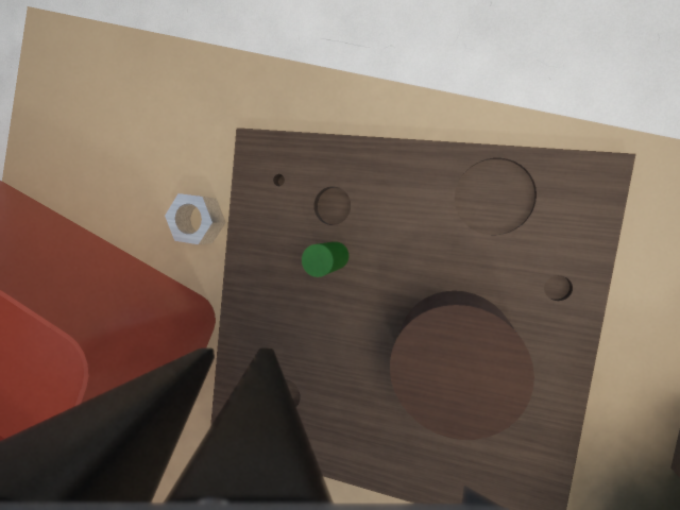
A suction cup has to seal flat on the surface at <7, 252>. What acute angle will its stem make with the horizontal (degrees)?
0
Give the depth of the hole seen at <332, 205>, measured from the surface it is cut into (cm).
0.6
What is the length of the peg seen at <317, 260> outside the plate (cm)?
2.9
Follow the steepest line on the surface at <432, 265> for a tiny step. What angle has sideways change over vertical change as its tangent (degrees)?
90
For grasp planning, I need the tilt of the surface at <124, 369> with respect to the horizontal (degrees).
90
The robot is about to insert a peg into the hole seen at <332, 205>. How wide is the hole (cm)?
1.9
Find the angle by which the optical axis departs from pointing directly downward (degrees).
15
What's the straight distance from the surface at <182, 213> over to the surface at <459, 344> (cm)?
15.9
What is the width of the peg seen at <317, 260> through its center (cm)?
1.4
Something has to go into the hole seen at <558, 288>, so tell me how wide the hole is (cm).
1.1
